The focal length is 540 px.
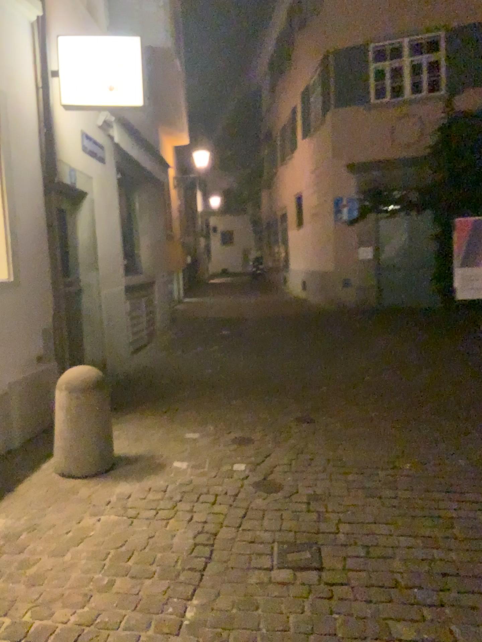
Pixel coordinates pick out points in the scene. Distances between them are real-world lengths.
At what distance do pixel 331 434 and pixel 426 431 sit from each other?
76cm

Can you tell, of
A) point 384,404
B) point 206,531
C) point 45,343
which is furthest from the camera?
point 384,404

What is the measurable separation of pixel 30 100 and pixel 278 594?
3811 mm

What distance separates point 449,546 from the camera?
8.81ft

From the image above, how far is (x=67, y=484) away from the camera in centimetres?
336

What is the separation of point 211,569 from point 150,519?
57 centimetres

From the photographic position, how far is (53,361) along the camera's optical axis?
15.2 feet

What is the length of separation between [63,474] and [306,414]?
86.2 inches

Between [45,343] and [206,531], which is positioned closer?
[206,531]

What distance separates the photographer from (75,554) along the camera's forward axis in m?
2.60

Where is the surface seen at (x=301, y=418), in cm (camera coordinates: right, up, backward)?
(53, -91, -468)

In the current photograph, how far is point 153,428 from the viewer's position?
444 centimetres

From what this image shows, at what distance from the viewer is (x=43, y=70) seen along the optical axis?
442 cm

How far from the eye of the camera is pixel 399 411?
478 cm

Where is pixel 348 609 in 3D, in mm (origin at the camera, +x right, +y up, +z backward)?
(448, -1215, -2217)

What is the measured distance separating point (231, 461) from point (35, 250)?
7.27ft

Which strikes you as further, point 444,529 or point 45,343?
point 45,343

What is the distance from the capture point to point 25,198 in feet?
13.5

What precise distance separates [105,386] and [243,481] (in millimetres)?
1111

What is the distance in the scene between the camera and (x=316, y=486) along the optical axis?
133 inches

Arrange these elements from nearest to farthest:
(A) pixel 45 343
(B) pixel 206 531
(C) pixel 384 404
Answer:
(B) pixel 206 531
(A) pixel 45 343
(C) pixel 384 404

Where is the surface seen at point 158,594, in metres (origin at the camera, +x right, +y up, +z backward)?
(-0.35, -1.20, -2.31)
